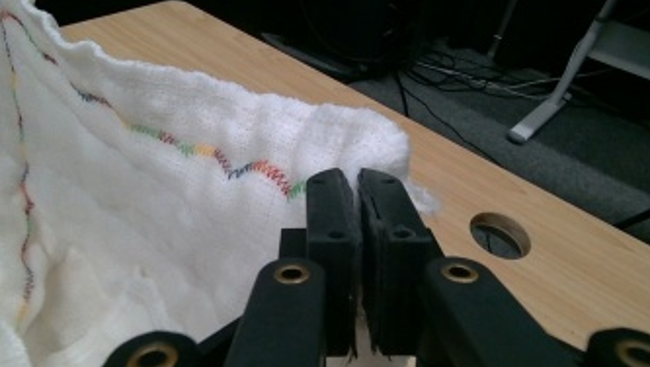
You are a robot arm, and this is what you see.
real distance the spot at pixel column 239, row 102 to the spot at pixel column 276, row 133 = 2.0 cm
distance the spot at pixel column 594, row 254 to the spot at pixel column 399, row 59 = 160.3 cm
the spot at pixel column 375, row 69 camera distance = 178.5 cm
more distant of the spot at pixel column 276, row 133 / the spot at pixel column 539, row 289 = the spot at pixel column 539, row 289
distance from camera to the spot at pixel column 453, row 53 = 208.5 cm
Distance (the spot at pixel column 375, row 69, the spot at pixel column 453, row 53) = 53.9 cm
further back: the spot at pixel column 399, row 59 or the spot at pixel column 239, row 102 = the spot at pixel column 399, row 59
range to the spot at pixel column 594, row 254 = 35.1 cm
